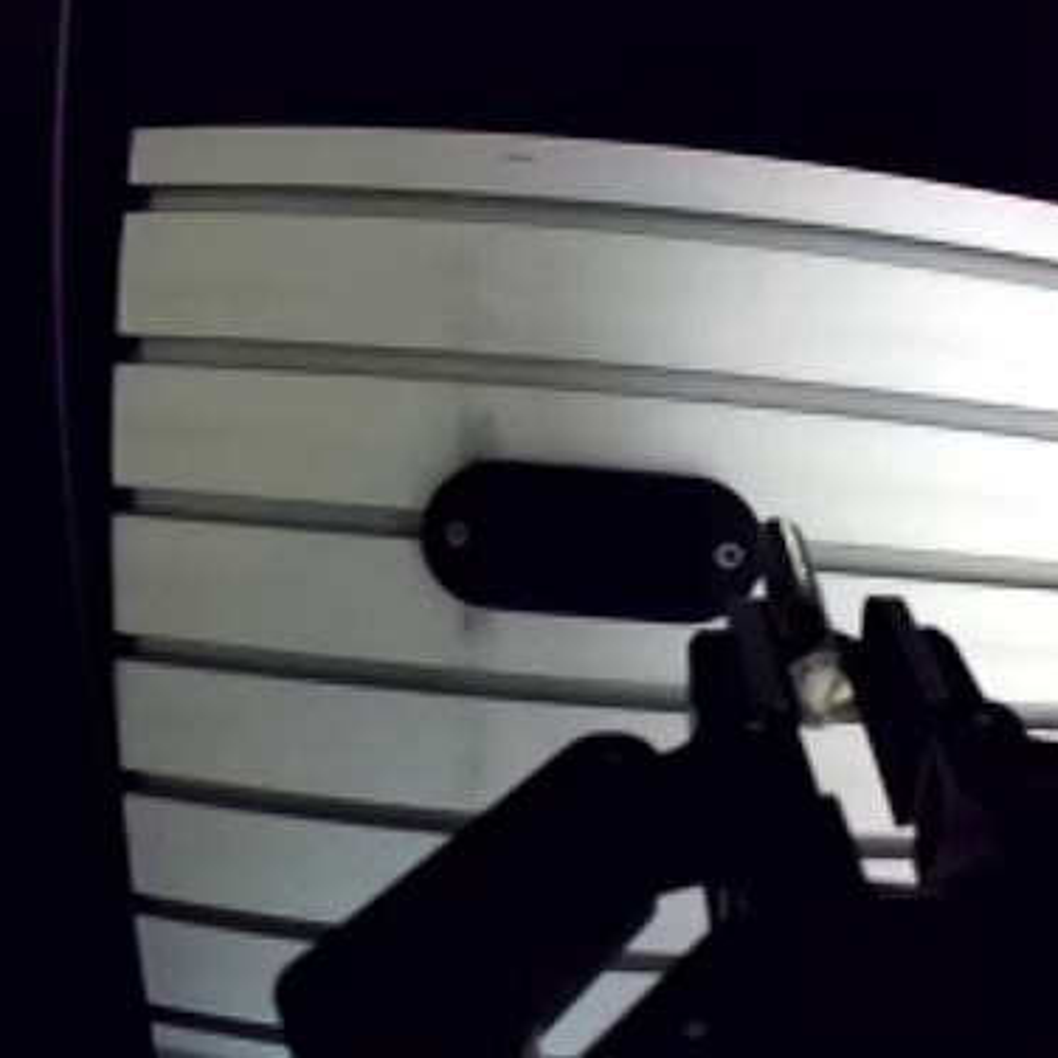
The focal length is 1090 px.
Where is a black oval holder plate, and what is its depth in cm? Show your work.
Location: (578, 541)
Edges: (584, 613), (596, 470)
Size in the image = √((596 − 584)² + (613 − 470)²) = 144 px
Real size ≈ 4.3 cm
Distance from the camera = focal length × real size / size in the image = 1090 × 4.3 / 144 = 32.5 cm
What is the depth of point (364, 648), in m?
0.338
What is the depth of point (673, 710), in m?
0.347
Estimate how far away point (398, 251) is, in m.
0.319
